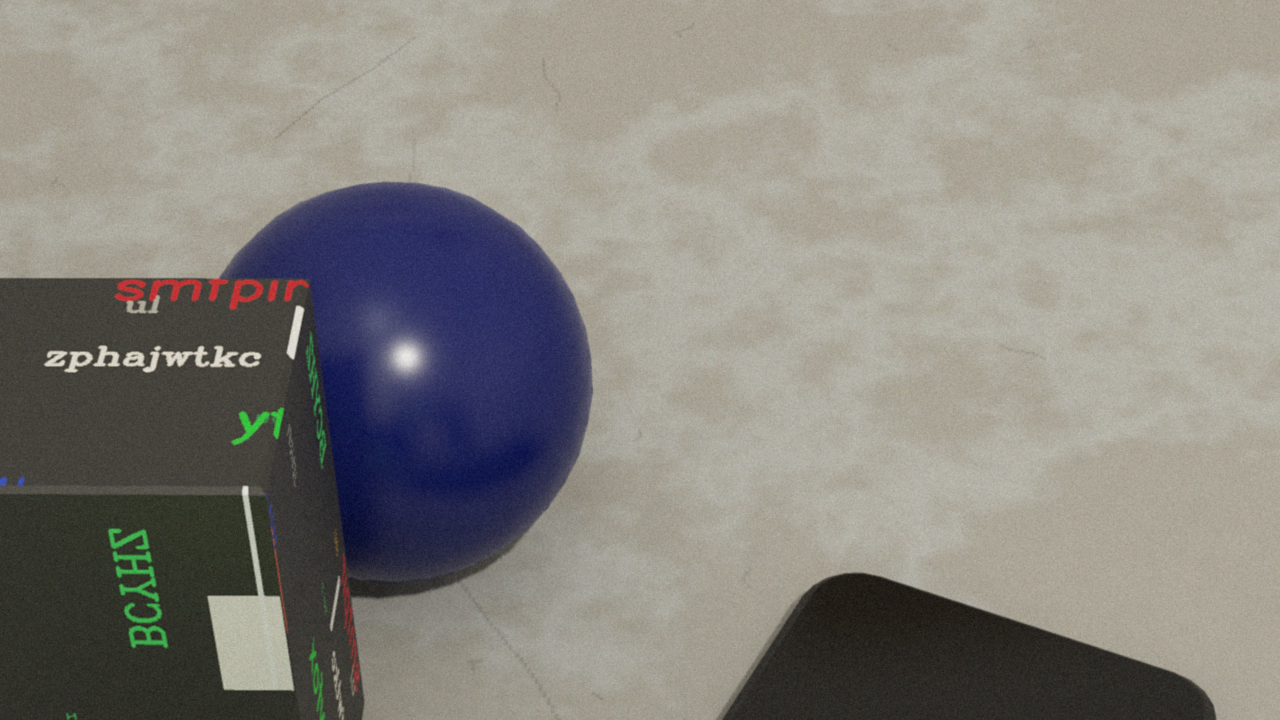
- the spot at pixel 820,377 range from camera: 20.8 in
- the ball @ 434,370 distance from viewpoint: 17.6 in
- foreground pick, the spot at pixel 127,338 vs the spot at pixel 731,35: the spot at pixel 127,338
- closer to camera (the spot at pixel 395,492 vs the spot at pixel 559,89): the spot at pixel 395,492
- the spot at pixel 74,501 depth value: 14.9 in
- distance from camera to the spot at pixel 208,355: 15.6 in
